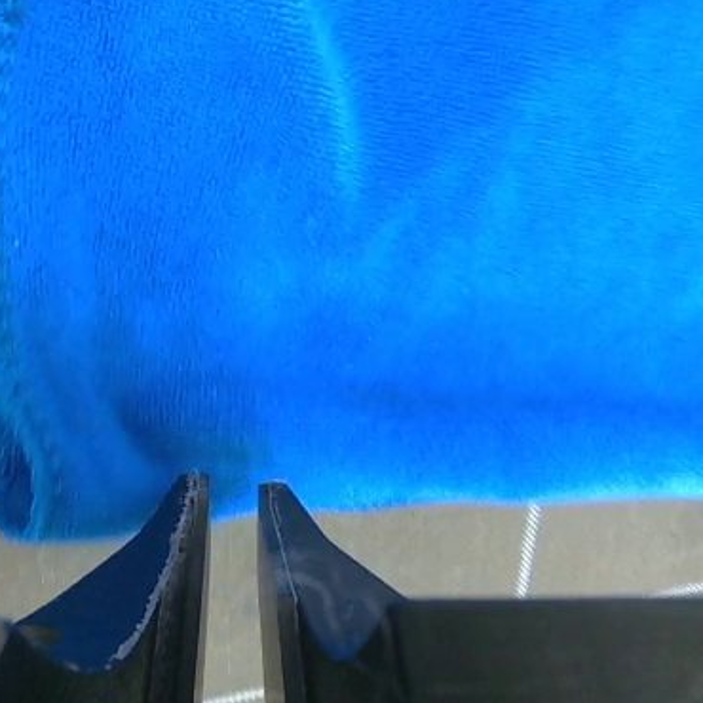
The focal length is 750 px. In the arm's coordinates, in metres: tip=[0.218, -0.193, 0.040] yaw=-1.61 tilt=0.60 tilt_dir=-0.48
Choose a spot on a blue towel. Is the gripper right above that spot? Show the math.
Blue towel: pixel (363, 225)
Where the gripper would land: (215, 469)
Gap right in the image ≈ 0.032 m
Gap up in the image ≈ 0.050 m
Image right, in the arm's axes = (cos(yaw), sin(yaw)) = (cos(-1.61), sin(-1.61)) = (-0.039, -0.999)
Image up, in the arm's axes = (-sin(yaw), cos(yaw)) = (0.999, -0.039)
Move = gap right × image right + gap up × image up = 0.032 × (-0.039, -0.999) + 0.050 × (0.999, -0.039) = (0.049, -0.034) m
Goal = tip + move = (0.218, -0.193) + (0.049, -0.034) = (0.267, -0.227) m
Distance to move = √(0.049² + (-0.034)²) = 0.060 m
Lined up (within 0.02 m)? 0.060 ≥ 0.02, so no
